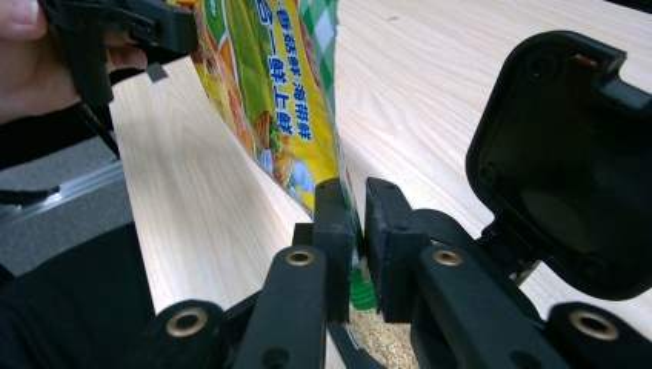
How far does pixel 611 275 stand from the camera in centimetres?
10.7

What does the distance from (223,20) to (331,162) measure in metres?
0.089

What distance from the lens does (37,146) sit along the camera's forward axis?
111.6cm

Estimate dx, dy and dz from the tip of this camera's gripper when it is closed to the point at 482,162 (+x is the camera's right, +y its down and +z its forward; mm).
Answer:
(59, -18, 31)

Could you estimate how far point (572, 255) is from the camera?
0.117 metres

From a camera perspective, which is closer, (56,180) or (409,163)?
(409,163)

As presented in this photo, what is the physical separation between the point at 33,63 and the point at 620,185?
0.331 meters

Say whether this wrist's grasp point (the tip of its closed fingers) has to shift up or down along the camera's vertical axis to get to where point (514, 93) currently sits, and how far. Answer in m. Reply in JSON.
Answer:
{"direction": "up", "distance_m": 0.041}

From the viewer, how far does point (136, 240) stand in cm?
38.2

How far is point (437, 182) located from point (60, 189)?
1.410 metres

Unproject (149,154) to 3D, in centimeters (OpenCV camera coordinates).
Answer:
(-17.6, -3.1, 33.4)

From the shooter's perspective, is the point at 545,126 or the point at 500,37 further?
the point at 500,37

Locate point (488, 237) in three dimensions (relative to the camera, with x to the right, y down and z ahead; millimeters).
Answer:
(71, 23, 145)

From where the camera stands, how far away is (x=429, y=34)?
16.24 inches

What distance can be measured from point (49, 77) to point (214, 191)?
0.470 ft

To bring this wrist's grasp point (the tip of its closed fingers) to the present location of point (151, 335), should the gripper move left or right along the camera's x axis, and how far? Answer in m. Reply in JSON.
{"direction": "left", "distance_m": 0.037}

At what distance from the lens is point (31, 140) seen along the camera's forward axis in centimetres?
109.0

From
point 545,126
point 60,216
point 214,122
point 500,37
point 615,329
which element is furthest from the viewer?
point 60,216

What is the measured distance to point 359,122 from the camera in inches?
12.77

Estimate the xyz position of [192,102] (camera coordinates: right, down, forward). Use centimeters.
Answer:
(-15.2, -9.6, 38.3)

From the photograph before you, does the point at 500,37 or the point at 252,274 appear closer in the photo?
the point at 252,274

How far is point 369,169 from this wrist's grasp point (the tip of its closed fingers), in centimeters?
17.7

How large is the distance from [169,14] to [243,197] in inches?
5.81

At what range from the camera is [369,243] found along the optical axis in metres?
0.092

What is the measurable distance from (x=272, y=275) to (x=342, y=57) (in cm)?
38.1

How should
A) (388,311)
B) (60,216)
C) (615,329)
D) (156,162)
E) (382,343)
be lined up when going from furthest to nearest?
(60,216)
(156,162)
(382,343)
(388,311)
(615,329)

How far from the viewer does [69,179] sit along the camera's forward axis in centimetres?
124.3
